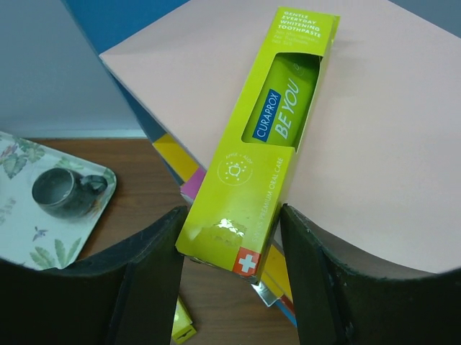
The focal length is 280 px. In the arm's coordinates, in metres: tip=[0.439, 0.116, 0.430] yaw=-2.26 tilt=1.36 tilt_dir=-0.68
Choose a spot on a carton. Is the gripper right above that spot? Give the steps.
Carton: pixel (229, 224)
Spot straight below the gripper: (233, 210)
Gap right in the image ≈ -0.001 m
Gap up in the image ≈ -0.013 m
Image right, in the arm's axes = (cos(yaw), sin(yaw)) = (cos(-2.26), sin(-2.26)) = (-0.636, -0.772)
Image up, in the arm's axes = (-sin(yaw), cos(yaw)) = (0.772, -0.636)
Move = gap right × image right + gap up × image up = -0.001 × (-0.636, -0.772) + (-0.013) × (0.772, -0.636) = (-0.009, 0.009) m
Goal = tip + move = (0.439, 0.116) + (-0.009, 0.009) = (0.430, 0.125) m
Length of the move = √((-0.009)² + 0.009²) = 0.013 m
Lined up (within 0.02 m)? 0.013 < 0.02, so yes
